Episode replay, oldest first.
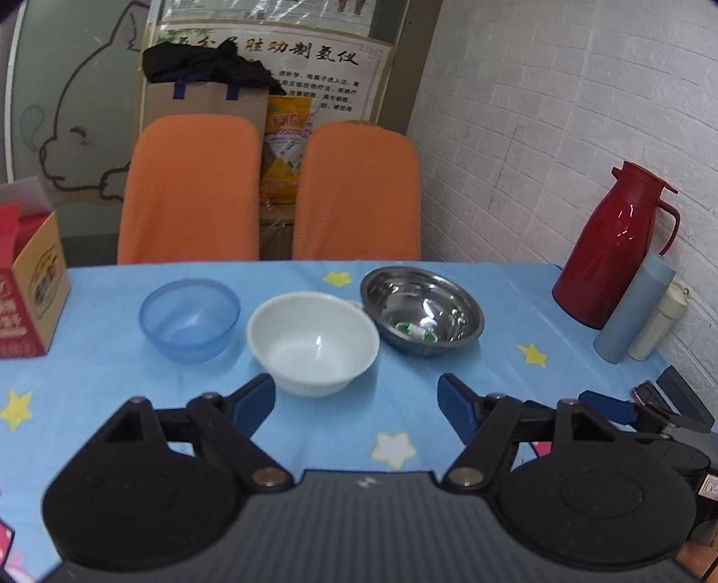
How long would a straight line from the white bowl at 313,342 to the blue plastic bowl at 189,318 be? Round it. Approximately 5 inches.
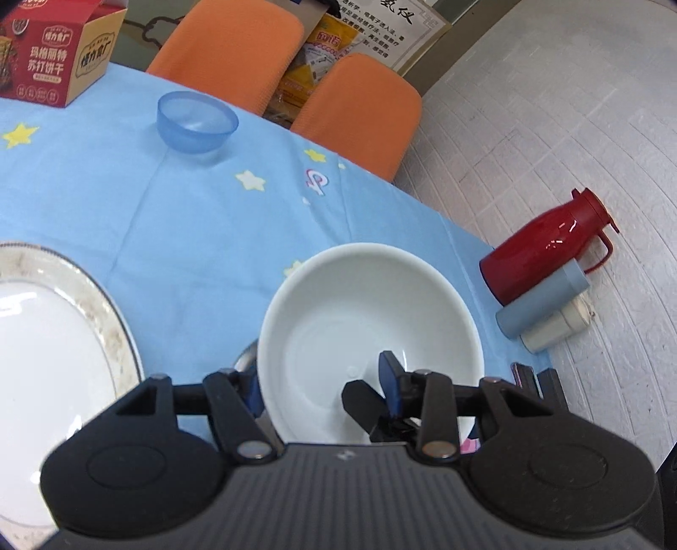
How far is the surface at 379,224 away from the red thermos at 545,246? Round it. Approximately 13 inches.
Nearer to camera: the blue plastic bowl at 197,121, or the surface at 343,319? The surface at 343,319.
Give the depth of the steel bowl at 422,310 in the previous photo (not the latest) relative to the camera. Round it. Approximately 16 inches.
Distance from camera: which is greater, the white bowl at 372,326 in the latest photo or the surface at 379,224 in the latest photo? The surface at 379,224 in the latest photo.
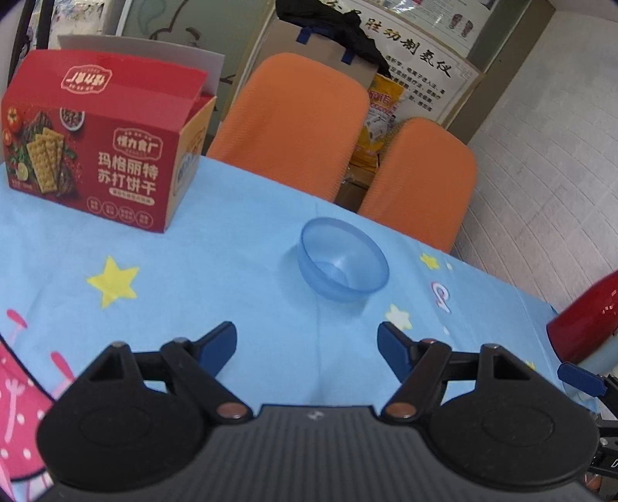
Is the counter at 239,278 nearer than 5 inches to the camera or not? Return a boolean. False
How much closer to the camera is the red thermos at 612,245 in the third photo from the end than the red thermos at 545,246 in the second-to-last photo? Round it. 3 inches.
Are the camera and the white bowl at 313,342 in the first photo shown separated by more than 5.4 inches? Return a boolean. True
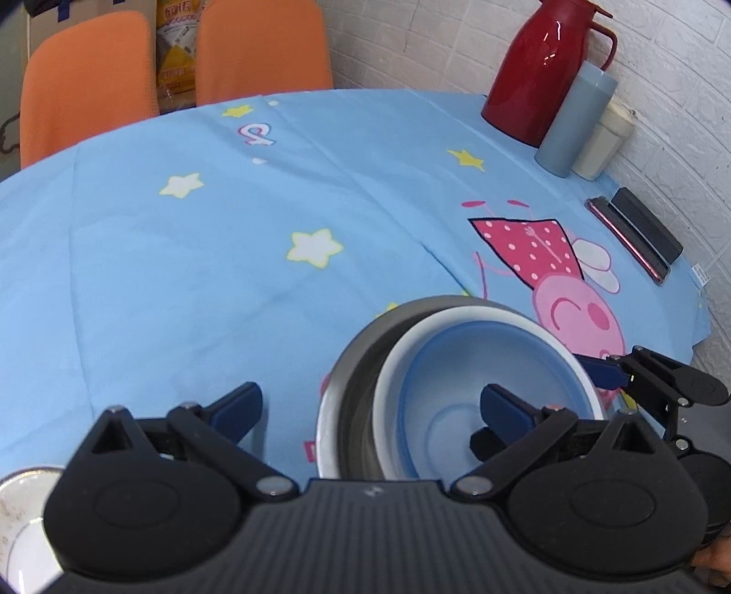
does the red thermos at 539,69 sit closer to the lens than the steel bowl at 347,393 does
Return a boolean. False
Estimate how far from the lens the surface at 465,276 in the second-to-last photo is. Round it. Approximately 18 inches.
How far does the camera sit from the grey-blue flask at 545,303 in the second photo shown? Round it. Approximately 18 inches.
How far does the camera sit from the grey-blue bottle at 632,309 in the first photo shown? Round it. Approximately 15 inches.
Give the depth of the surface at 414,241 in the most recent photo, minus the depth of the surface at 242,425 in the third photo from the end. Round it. 7 inches.
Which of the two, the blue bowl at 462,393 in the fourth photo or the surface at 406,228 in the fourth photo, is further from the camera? The surface at 406,228 in the fourth photo.
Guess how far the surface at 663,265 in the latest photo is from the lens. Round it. Approximately 14 inches.
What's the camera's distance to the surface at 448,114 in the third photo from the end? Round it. Approximately 41 inches.
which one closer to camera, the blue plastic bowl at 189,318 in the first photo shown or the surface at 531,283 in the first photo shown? The blue plastic bowl at 189,318 in the first photo shown.
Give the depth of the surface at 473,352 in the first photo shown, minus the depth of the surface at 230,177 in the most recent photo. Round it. 5 inches.
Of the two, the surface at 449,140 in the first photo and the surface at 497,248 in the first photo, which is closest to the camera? The surface at 497,248 in the first photo.
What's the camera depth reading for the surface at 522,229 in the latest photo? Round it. Approximately 12 inches.
